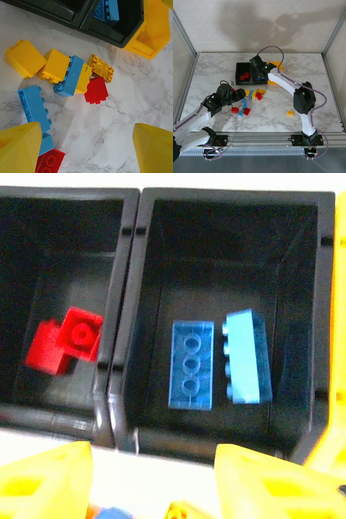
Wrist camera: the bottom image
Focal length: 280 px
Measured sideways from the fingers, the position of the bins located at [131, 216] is 1.6 cm to the left.
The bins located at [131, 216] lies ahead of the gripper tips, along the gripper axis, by 13.5 cm.
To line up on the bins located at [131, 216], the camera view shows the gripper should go up.
